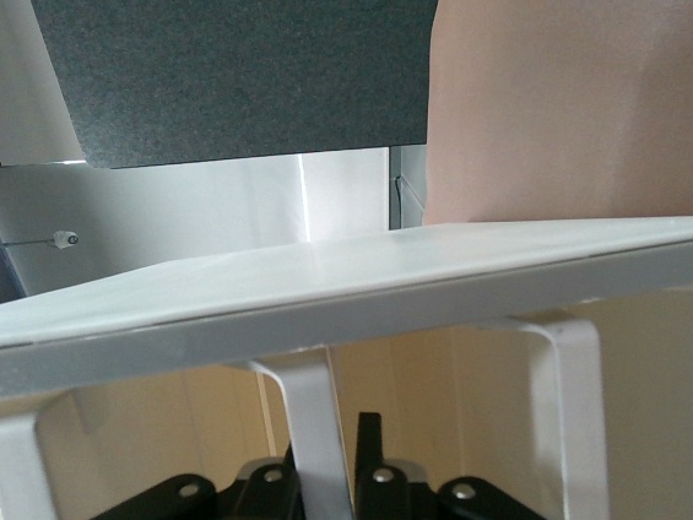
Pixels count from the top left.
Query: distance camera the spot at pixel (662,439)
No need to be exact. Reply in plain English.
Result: It's about 17cm away.
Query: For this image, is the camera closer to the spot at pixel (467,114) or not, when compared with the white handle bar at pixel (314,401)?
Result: no
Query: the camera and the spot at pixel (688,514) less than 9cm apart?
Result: no
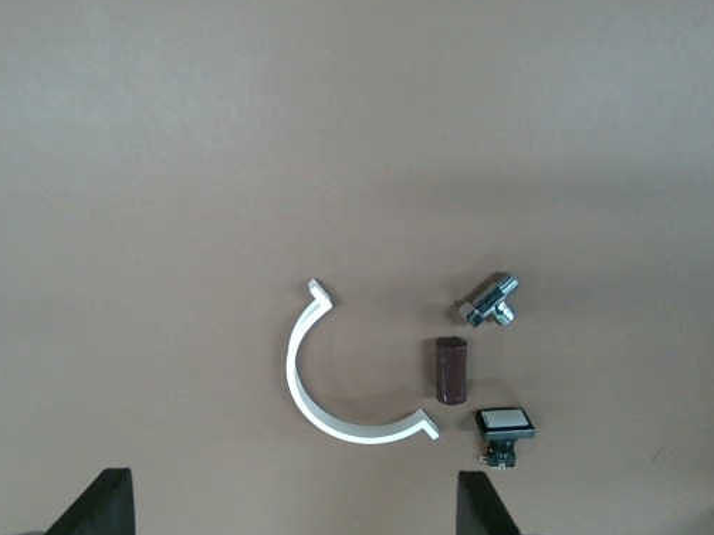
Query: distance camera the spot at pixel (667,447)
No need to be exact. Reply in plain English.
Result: It's about 59cm away.
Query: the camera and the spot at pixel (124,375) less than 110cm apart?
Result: yes
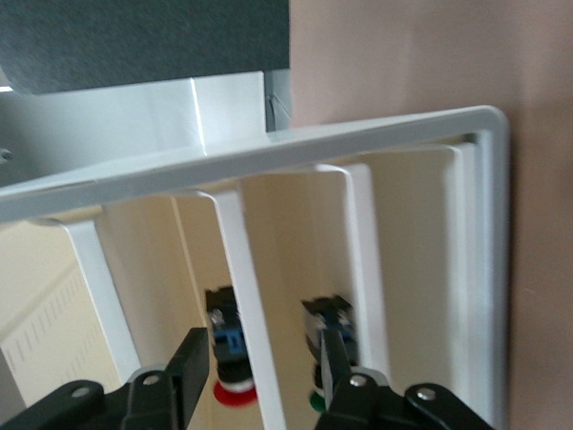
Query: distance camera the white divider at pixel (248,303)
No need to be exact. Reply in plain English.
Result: It's about 20cm away.
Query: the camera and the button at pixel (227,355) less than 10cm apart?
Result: no
